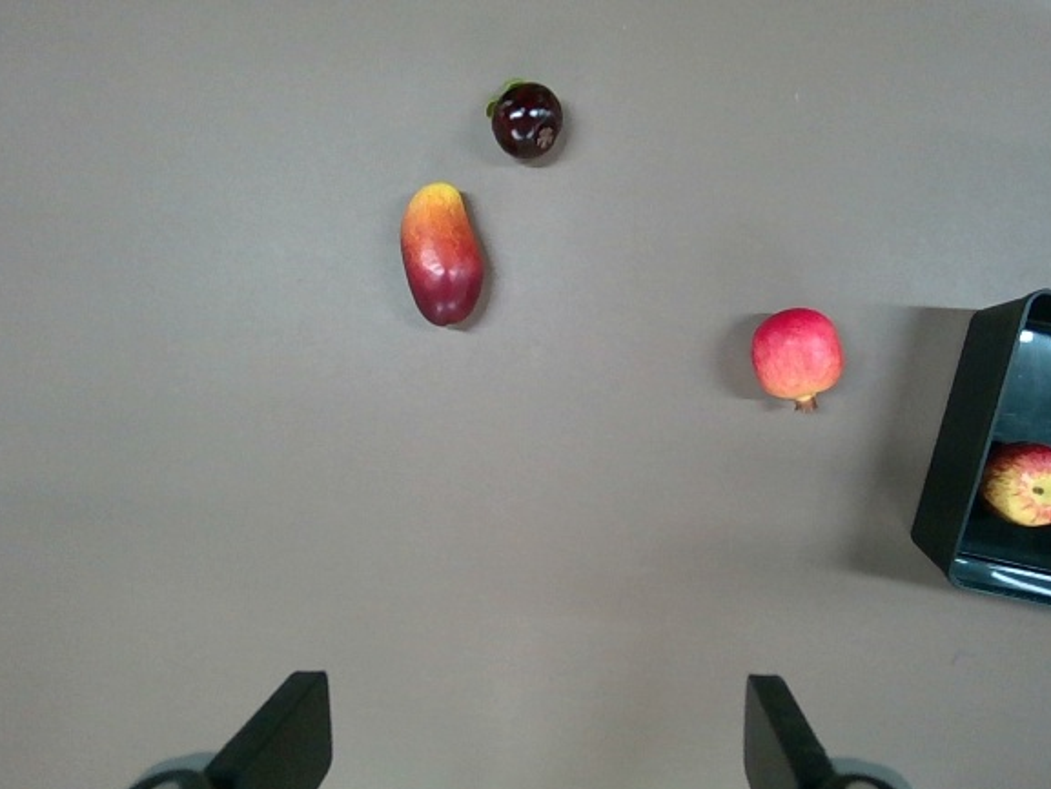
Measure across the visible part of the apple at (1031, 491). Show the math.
Physical span ~ 6.9 cm
Edges: (1031, 443), (1031, 525)
Apparent span = 525 - 443 = 82 px
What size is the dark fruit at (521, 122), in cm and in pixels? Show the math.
Physical span ~ 6.0 cm
Edges: (500, 144), (552, 93)
Apparent span = sqrt((552 - 500)**2 + (144 - 93)**2) = 73 px
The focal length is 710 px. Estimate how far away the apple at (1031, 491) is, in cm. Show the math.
Distance = focal length * physical span / apparent span = 710 * 6.9 / 82 = 59.7 cm
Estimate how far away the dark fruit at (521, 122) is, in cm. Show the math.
Distance = focal length * physical span / apparent span = 710 * 6.0 / 73 = 58.4 cm
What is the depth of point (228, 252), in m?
0.664
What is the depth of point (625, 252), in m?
0.641
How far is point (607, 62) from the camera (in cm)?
61.9
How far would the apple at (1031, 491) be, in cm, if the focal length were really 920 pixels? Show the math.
Distance = focal length * physical span / apparent span = 920 * 6.9 / 82 = 77.4 cm
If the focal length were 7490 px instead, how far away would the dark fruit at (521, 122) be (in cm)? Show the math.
Distance = focal length * physical span / apparent span = 7490 * 6.0 / 73 = 615.6 cm
